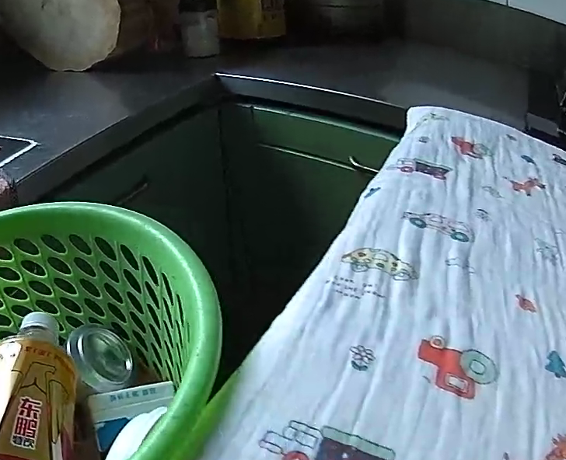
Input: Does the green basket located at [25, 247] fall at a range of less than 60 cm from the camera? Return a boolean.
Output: True
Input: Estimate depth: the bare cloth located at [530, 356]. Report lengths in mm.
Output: 240 mm.
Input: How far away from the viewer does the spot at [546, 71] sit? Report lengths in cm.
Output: 89.0 cm.
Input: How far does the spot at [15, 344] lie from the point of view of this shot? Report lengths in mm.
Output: 265 mm.
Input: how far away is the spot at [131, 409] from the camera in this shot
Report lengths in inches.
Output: 11.9 in.
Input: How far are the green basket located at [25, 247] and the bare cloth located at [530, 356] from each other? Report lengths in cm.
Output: 35.8 cm.
